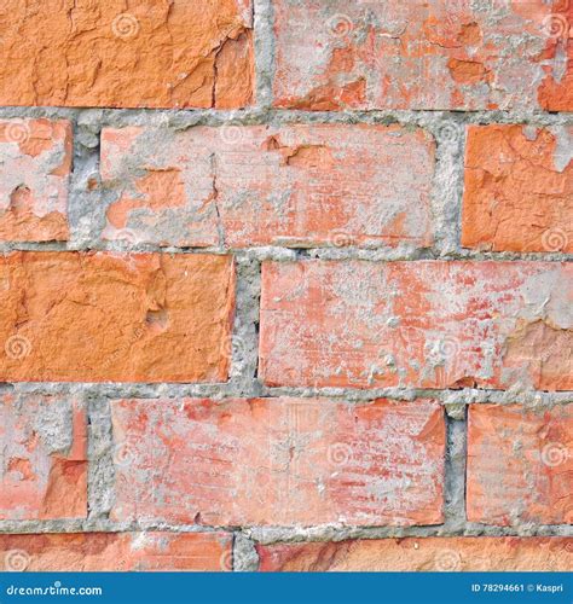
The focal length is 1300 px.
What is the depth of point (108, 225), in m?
0.96
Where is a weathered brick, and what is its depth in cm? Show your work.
Location: (278, 462)
Edges: (116, 462), (443, 464)
Apparent size = sqrt((443 - 116)^2 + (464 - 462)^2) = 327 px
Actual size: about 24.5 cm
Depth = focal length * actual size / apparent size = 1300 * 24.5 / 327 = 97.4 cm
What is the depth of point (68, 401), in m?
0.97
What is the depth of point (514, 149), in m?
0.97
